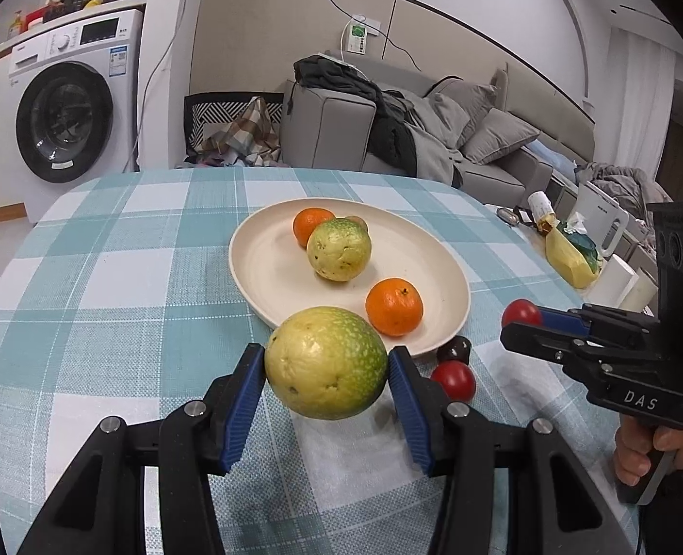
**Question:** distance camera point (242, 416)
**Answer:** Point (242, 416) appears at a camera distance of 83 mm.

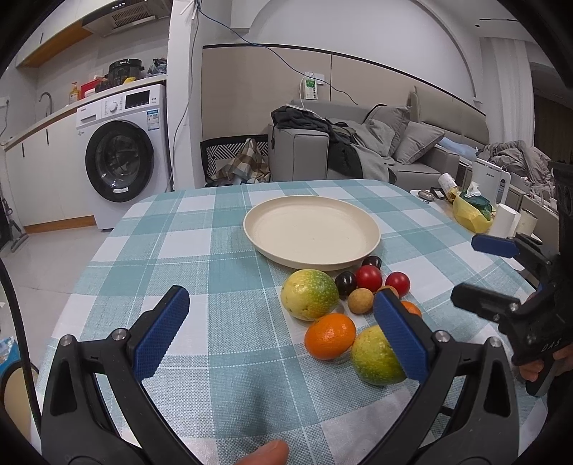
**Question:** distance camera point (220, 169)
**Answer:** Point (220, 169) appears at a camera distance of 1613 mm.

